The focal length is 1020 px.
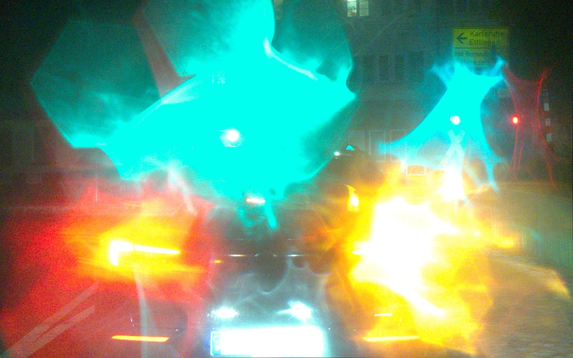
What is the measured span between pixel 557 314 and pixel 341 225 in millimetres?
5066

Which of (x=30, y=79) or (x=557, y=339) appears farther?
(x=30, y=79)

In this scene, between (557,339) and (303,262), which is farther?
(557,339)

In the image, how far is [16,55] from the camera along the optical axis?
68341 mm

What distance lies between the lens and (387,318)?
4.88 m

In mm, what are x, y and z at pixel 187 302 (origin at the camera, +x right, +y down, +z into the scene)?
(-465, 605, 4882)

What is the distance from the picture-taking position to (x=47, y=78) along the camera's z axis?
67.3m

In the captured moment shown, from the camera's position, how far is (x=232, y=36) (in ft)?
165

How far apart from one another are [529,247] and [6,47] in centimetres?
5865

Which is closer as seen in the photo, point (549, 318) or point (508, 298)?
point (549, 318)

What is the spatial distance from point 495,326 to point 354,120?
40519mm

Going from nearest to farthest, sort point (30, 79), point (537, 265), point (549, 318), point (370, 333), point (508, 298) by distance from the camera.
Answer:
point (370, 333) < point (549, 318) < point (508, 298) < point (537, 265) < point (30, 79)

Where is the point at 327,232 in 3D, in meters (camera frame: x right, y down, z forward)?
(0.20, 0.27, 4.91)

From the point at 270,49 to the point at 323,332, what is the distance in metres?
45.5

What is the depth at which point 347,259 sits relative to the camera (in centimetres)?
491

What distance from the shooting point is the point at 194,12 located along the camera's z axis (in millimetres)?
50472

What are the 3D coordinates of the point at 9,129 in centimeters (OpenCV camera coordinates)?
(-1374, -229, 5105)

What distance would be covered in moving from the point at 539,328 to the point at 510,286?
2.88m

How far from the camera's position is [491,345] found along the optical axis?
7913 mm

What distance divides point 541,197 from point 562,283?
416 centimetres

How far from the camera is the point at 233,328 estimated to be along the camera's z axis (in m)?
4.84

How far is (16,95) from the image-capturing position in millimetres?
65757

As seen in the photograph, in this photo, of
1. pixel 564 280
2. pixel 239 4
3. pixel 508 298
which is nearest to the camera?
pixel 508 298
